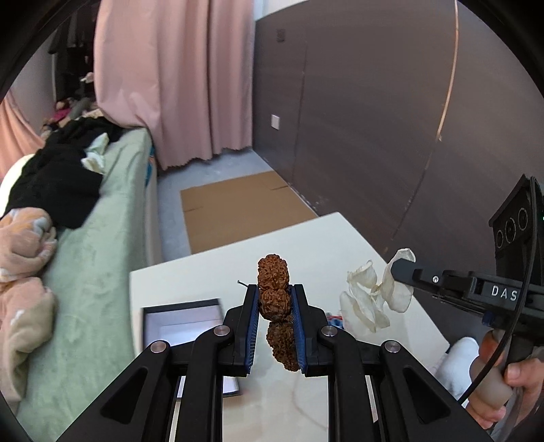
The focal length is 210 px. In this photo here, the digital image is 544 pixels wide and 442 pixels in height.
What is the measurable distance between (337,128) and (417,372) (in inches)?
37.08

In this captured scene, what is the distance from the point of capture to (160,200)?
1.207 m

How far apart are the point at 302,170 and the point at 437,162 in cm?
79.4

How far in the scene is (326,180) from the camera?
987 mm

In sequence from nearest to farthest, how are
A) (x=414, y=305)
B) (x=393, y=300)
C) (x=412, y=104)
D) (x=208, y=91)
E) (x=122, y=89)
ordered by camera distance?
(x=393, y=300), (x=414, y=305), (x=412, y=104), (x=122, y=89), (x=208, y=91)

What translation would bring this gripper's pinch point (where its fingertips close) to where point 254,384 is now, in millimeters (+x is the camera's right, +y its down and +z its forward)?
(-23, 150, 83)

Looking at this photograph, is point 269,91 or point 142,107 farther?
point 269,91

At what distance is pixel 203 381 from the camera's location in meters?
0.052

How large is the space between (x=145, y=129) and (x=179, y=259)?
3.691ft

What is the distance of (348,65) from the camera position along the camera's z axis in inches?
23.06

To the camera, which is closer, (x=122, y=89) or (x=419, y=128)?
(x=419, y=128)

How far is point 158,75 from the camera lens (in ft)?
2.810

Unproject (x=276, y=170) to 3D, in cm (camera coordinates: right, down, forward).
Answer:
(2.3, -47.2, 145.6)

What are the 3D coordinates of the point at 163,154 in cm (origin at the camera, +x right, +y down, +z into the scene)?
(-77.9, -58.1, 124.8)

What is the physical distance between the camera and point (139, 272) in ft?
1.030

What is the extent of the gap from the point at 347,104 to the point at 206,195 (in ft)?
3.144

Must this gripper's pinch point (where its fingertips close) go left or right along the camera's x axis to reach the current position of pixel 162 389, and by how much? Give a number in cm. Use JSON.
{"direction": "left", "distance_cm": 3.8}

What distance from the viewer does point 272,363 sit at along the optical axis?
235 mm

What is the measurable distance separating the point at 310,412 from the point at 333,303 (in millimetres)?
168

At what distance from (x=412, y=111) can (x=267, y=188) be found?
0.994m

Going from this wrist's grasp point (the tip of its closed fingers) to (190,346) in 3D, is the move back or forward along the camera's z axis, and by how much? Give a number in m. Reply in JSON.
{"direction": "back", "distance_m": 0.056}

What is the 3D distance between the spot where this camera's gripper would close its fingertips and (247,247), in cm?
24.8

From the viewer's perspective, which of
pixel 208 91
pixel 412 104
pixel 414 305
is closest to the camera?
pixel 414 305

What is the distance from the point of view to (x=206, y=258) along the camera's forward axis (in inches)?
13.83

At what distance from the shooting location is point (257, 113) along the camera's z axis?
143.9cm

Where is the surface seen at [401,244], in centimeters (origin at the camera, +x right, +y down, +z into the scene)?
(47.5, 3.2, 67.8)
